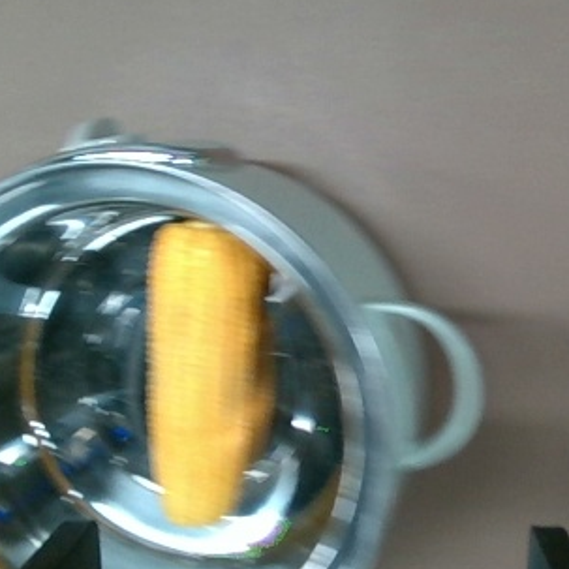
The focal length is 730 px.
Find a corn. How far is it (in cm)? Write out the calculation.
Location: (213, 372)
Endpoints: (147, 373), (273, 373)
Size in pixels = 273 - 147 = 126 px
Real size ≈ 6.3 cm
Distance = focal length · real size / size in pixels = 730 · 6.3 / 126 = 36.5 cm
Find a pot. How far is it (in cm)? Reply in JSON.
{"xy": [348, 444], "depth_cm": 29.5}
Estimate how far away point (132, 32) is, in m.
0.426
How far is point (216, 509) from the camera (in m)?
0.373
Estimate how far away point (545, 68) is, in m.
0.394
